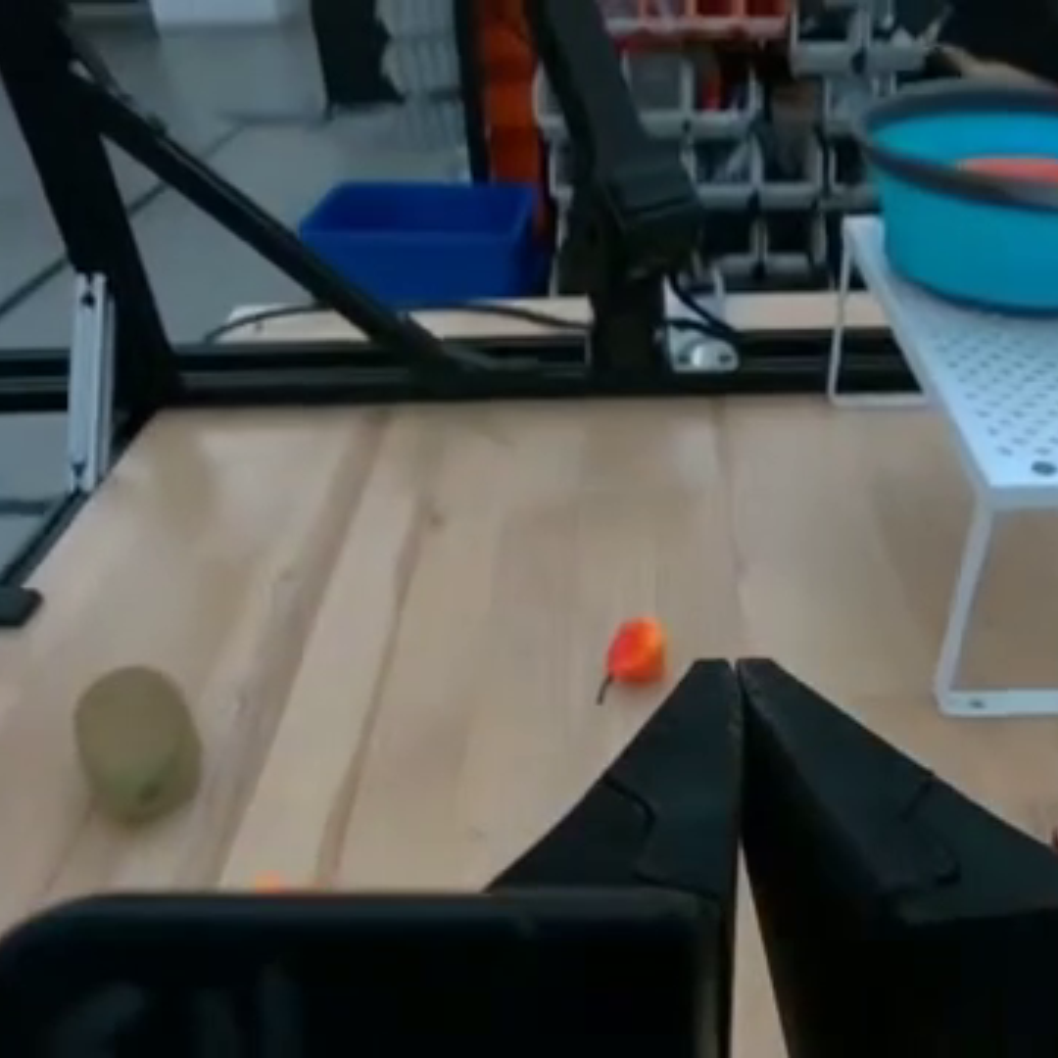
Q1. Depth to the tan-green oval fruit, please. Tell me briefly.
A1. Roughly 40.6cm.

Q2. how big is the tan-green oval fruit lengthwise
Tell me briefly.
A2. around 6.8cm

